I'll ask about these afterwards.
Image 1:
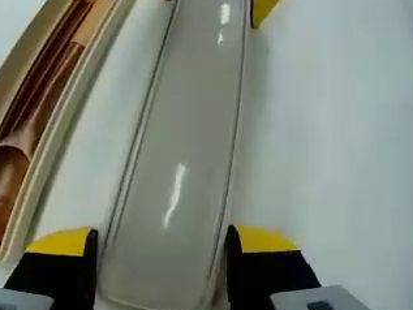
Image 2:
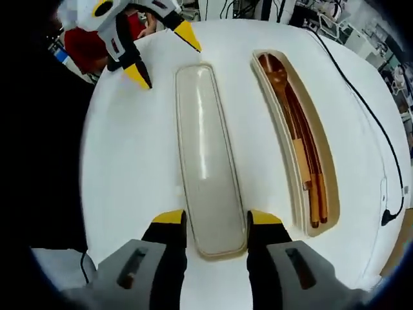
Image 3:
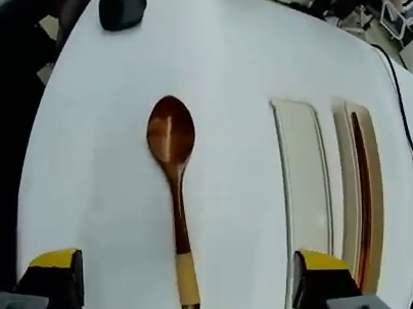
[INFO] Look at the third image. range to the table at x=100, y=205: 0.16 meters.
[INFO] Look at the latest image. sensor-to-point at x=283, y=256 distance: 0.17 meters.
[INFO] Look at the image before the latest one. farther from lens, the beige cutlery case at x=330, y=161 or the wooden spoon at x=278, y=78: The wooden spoon.
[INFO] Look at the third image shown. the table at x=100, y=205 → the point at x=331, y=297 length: 0.17 meters.
